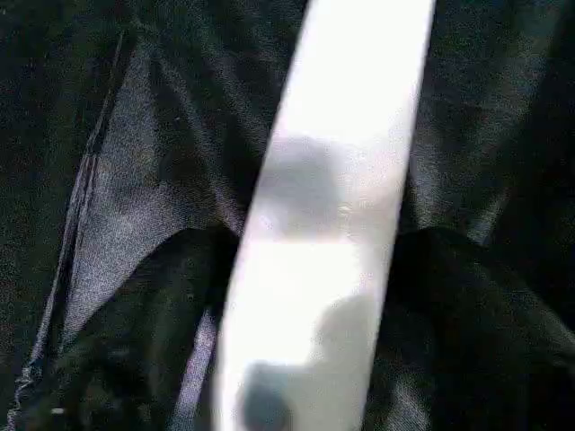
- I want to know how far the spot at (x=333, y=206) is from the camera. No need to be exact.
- ~9 centimeters
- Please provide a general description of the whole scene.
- A long, pale object with straight edges runs from the top of the image to the bottom, with soft grey shadows on its surface. Dark, blurred shapes are visible on either side of it near the bottom. The background is a dark, wrinkled material with a slight sheen and a seam-like line on the left.
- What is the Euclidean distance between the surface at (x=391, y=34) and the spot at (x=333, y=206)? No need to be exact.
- ~5 centimeters
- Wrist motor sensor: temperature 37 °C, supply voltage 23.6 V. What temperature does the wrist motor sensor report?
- 37 °C
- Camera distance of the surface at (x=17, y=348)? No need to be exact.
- ~13 centimeters
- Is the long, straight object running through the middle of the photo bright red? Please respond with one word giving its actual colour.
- White
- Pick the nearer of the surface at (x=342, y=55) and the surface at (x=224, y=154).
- The surface at (x=342, y=55)
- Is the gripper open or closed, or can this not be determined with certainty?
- It cannot be determined with certainty.
